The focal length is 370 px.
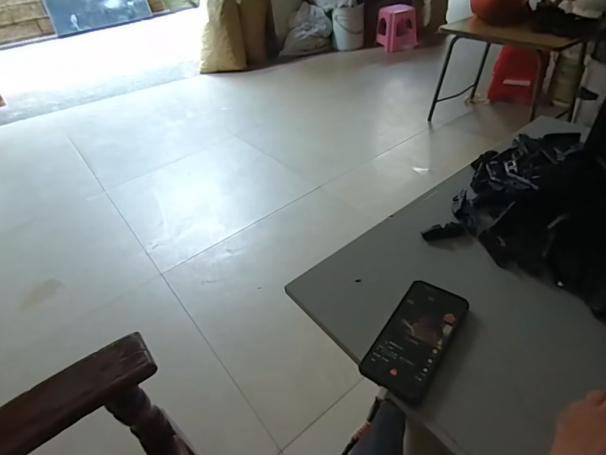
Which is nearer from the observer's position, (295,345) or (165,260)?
(295,345)

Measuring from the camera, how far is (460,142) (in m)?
1.940

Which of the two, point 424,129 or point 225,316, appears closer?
point 225,316

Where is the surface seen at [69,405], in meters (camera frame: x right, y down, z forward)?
(-0.329, 0.251, 0.517)

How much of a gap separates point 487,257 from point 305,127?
1883mm

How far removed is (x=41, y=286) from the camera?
5.666 feet

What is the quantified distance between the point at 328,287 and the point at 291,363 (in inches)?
24.87

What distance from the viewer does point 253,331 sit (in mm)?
1203

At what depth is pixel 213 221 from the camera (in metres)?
1.693

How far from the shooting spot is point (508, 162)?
71.4cm

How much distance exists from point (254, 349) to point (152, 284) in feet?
1.771

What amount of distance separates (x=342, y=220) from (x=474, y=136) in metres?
0.913

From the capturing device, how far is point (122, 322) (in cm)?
127.0

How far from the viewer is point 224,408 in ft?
3.298

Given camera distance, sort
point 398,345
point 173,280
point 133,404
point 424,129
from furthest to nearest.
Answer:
point 424,129
point 173,280
point 133,404
point 398,345

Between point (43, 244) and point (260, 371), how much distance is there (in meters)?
1.399

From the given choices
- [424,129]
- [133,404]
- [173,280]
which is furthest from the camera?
[424,129]

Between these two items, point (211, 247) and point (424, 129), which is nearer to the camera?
point (211, 247)

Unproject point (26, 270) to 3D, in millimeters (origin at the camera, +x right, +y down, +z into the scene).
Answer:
(-1306, 205, 1729)

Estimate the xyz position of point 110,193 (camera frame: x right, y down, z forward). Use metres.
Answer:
(-1.044, -0.187, 1.985)

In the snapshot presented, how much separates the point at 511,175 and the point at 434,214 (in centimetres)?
15.7

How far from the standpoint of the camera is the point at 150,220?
5.666ft

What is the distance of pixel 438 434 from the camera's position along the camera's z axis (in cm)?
39.9
